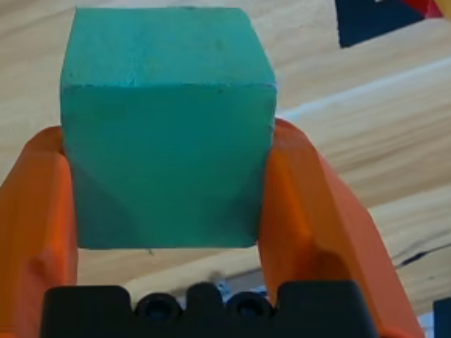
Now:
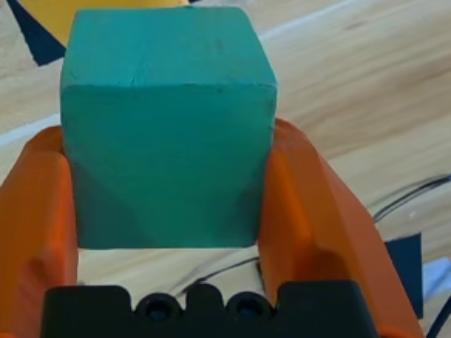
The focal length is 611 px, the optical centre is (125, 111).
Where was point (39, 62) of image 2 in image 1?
[343, 44]
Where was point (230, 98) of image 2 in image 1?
moved
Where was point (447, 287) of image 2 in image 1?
out of view
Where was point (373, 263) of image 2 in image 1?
on the gripper
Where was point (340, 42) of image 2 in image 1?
out of view
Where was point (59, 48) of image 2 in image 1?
[363, 33]
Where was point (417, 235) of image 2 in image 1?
out of view
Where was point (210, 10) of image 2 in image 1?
on the gripper
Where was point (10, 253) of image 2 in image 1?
on the gripper
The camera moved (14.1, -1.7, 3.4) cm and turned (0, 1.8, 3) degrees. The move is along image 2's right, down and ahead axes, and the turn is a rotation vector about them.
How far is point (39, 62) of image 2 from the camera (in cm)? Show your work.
Same point in image 1: (343, 44)
Lens distortion: small
With the camera's turn undone = (343, 44) rotated by (0, -1.8, -3) degrees = (318, 34)
Disparity in x = 318 - 39 = 279 px
Pixels from centre = 318 - 125 = 193 px
Depth = (focal length * move right - pixels from centre * move ahead) / disparity = (611 * 14.1 - 193 * 3.4) / 279 = (8615.1 - 656.2) / 279 = 7958.9 / 279 = 28.5 cm
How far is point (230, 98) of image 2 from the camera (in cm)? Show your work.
Same point in image 1: it moved, so can't triangulate
Depth ~ 11.3 cm
